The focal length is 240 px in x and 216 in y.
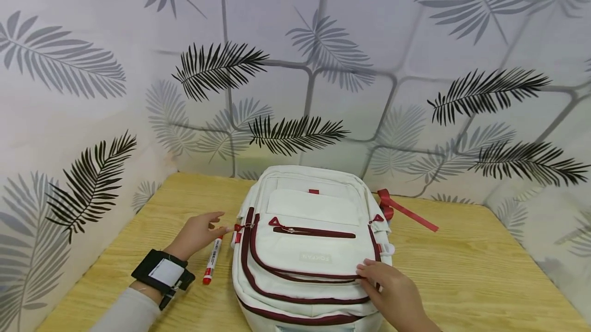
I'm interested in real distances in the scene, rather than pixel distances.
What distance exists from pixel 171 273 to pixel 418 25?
2.156ft

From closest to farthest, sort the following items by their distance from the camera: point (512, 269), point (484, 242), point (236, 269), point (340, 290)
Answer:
point (340, 290)
point (236, 269)
point (512, 269)
point (484, 242)

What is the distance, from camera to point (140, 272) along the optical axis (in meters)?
0.371

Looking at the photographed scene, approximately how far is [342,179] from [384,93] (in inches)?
10.64

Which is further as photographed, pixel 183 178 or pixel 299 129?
pixel 183 178

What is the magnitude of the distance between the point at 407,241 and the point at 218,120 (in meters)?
0.598

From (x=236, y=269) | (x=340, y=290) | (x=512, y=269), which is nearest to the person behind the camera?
(x=340, y=290)

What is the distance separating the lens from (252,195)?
590mm

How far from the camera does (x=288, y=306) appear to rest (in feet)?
1.267

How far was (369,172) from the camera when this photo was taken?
712 millimetres

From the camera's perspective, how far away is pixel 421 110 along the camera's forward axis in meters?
0.564

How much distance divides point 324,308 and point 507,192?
66.6 centimetres

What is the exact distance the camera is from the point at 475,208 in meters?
0.746

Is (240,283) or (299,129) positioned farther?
(299,129)

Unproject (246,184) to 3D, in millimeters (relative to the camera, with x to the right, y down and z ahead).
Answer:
(-147, 64, 739)

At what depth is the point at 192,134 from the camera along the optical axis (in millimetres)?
662

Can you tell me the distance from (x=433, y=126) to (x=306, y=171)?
1.141 ft

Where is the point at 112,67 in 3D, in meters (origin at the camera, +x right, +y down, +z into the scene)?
(-0.329, -0.199, 0.431)

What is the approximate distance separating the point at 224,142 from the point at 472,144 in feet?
2.142

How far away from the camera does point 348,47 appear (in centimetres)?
49.8

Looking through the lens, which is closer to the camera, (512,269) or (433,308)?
(433,308)

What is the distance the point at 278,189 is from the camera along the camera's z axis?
0.592 meters

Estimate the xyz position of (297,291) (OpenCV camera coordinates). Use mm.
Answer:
(6, 227, 389)
